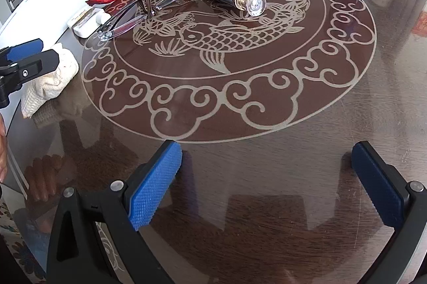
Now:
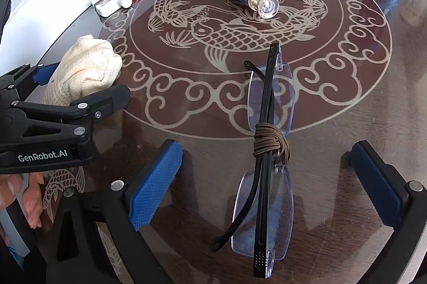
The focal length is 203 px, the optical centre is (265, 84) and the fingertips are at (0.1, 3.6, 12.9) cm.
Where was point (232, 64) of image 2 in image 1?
[231, 64]
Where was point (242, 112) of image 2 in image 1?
[253, 109]
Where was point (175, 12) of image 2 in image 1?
[160, 23]
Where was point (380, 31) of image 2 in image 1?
[361, 14]
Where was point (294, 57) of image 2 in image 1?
[290, 49]
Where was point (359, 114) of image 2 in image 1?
[361, 92]
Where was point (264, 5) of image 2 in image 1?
[252, 3]
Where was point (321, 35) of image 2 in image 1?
[309, 25]
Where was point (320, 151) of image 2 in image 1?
[335, 131]
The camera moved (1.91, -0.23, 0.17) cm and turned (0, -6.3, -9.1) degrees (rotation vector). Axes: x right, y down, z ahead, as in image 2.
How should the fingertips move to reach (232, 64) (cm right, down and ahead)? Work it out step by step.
Same point in image 1: (231, 64)
Lens distortion: small
Without the rotation = (231, 64) rotated by (0, 6.3, 9.1) degrees = (257, 61)
Parallax in x = 257 − 232 = 25 px
Pixels from centre = 257 − 265 = -8 px
Depth = (focal length × move right − pixels from centre × move ahead) ÷ parallax = (203 × 1.91 − (-8) × 0.17) ÷ 25 = (387.73 − (-1.36)) ÷ 25 = 389.09 ÷ 25 = 15.6 cm
Right of the camera = (x − centre x) × depth ÷ focal length = (232 − 265) × 15.6 ÷ 203 = -2.5 cm
Down from the camera = (y − centre y) × depth ÷ focal length = (64 − 84) × 15.6 ÷ 203 = -1.5 cm
Offset = (right, down, depth) − fingertips = (-2.5, -1.5, 15.6) − (0.1, 3.6, 12.9) = (-2.6, -5.1, 2.7) cm
Between the fingers? no
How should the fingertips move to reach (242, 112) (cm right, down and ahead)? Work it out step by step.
Same point in image 1: (253, 109)
Lens distortion: small
Without the rotation = (253, 109) rotated by (0, 6.3, 9.1) degrees = (271, 109)
Parallax in x = 271 − 242 = 29 px
Pixels from centre = 271 − 265 = 6 px
Depth = (focal length × move right − pixels from centre × move ahead) ÷ parallax = (203 × 1.91 − 6 × 0.17) ÷ 29 = (387.73 − 1.02) ÷ 29 = 386.71 ÷ 29 = 13.3 cm
Right of the camera = (x − centre x) × depth ÷ focal length = (242 − 265) × 13.3 ÷ 203 = -1.5 cm
Down from the camera = (y − centre y) × depth ÷ focal length = (112 − 84) × 13.3 ÷ 203 = 1.8 cm
Offset = (right, down, depth) − fingertips = (-1.5, 1.8, 13.3) − (0.1, 3.6, 12.9) = (-1.6, -1.8, 0.4) cm
Between the fingers? maybe
